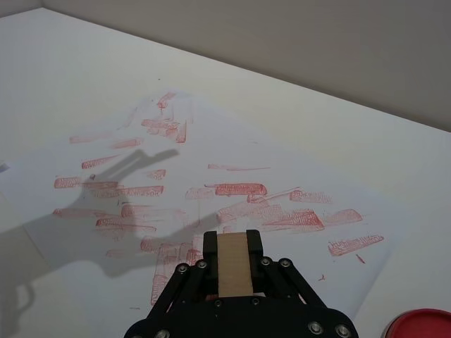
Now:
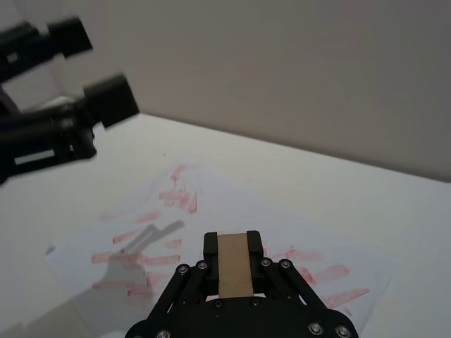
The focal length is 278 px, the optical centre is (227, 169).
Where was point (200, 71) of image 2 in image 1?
out of view
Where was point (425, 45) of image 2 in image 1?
out of view
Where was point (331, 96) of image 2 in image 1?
[355, 25]
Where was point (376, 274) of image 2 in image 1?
[392, 223]
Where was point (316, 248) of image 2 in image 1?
[324, 191]
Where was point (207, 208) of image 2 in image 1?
[198, 139]
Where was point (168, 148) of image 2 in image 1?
[155, 75]
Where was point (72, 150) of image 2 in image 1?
moved
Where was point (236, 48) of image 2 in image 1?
out of view
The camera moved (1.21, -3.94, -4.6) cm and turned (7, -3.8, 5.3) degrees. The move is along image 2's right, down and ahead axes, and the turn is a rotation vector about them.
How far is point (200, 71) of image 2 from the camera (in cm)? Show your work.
In image 1: out of view, so can't triangulate
Depth ≈ 43.9 cm
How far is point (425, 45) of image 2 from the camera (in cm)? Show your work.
In image 1: out of view, so can't triangulate
Depth ≈ 27.1 cm
